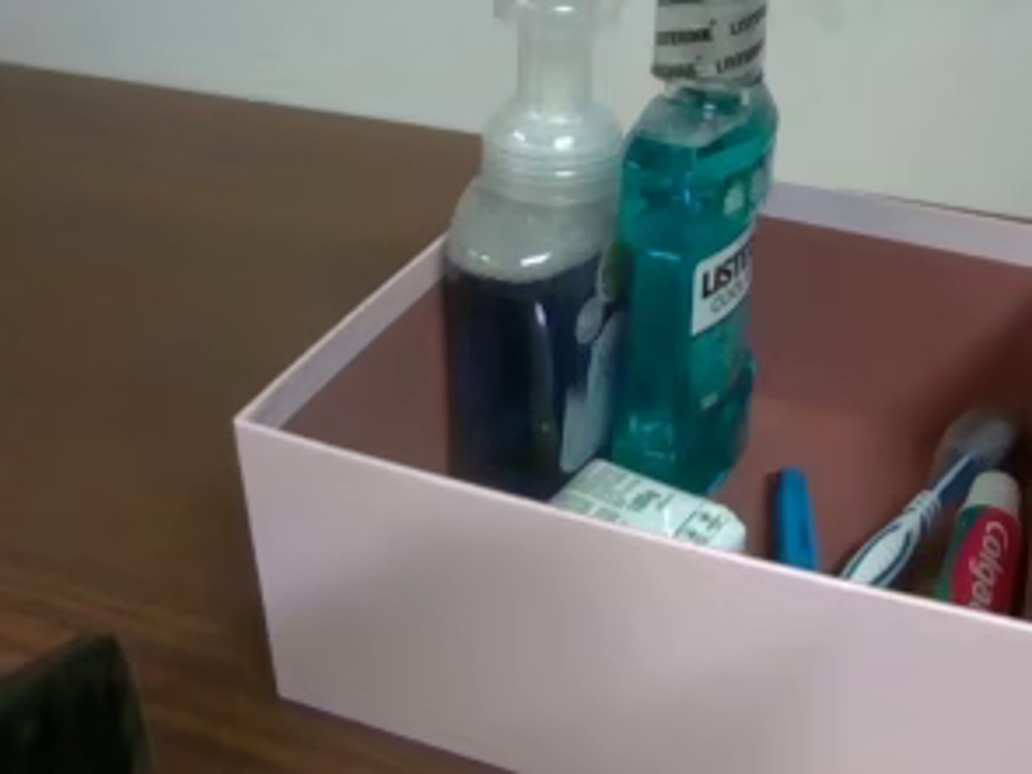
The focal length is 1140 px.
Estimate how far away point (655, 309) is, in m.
0.340
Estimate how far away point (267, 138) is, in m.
0.639
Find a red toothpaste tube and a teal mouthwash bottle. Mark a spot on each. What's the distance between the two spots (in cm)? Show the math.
Red toothpaste tube: at (988, 527), depth ≈ 35.5 cm
Teal mouthwash bottle: at (701, 145), depth ≈ 31.4 cm
Offset in the image plane ≈ 14.6 cm
Depth offset = 35.5 − 31.4 = 4.1 cm
Straight-line distance = √(offset in the image plane² + depth offset²) = √(14.6² + 4.1²) = 15.2 cm
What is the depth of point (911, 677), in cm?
23.0
